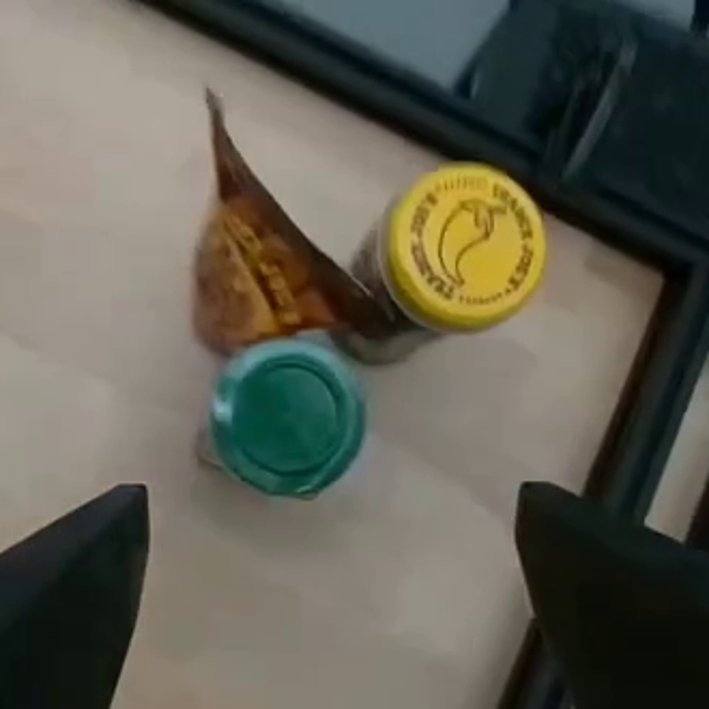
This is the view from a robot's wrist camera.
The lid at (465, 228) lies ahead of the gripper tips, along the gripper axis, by 109mm.
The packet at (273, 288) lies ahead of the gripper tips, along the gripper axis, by 109mm.
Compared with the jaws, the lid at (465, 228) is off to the right.
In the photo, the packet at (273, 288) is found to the left of the gripper.
